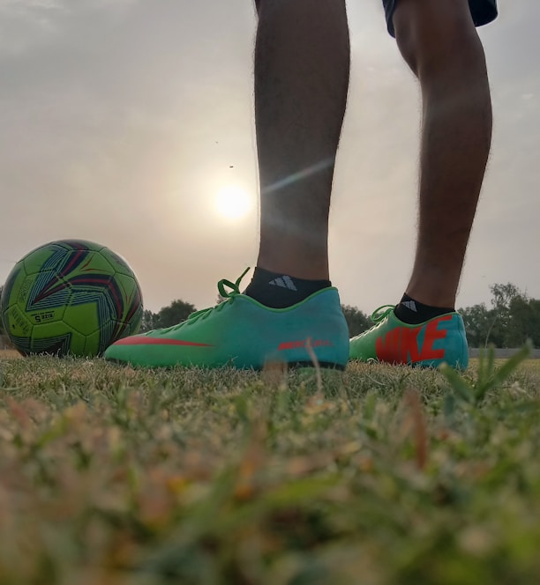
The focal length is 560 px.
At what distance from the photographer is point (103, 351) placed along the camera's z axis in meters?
3.73

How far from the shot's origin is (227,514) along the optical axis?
1.16 ft

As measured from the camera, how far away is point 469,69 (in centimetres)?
252

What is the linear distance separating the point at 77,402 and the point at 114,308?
9.26 ft

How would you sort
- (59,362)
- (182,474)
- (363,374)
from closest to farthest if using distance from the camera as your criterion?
(182,474)
(363,374)
(59,362)

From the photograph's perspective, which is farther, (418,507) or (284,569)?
(418,507)

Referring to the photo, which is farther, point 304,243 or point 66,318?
point 66,318

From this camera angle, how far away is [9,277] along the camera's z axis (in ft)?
12.6

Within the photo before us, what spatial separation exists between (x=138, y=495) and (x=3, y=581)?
12cm

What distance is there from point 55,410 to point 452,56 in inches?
93.6

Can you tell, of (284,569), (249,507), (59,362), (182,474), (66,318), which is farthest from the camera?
(66,318)

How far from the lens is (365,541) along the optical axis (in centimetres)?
34

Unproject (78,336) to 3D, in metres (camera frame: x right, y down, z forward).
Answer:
(-1.22, 0.28, 3.56)

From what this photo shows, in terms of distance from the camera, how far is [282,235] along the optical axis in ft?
6.16

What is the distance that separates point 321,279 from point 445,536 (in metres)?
1.66

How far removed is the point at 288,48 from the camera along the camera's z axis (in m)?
1.86

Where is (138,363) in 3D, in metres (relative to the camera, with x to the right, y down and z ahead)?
(-0.49, 0.27, 2.08)

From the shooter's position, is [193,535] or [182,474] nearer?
[193,535]

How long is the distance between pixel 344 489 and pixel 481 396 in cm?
54

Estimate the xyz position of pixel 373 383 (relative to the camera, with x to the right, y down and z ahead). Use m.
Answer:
(0.27, 0.24, 1.46)

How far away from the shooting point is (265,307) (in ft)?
6.23

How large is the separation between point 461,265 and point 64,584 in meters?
2.59

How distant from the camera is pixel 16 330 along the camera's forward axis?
3.63m
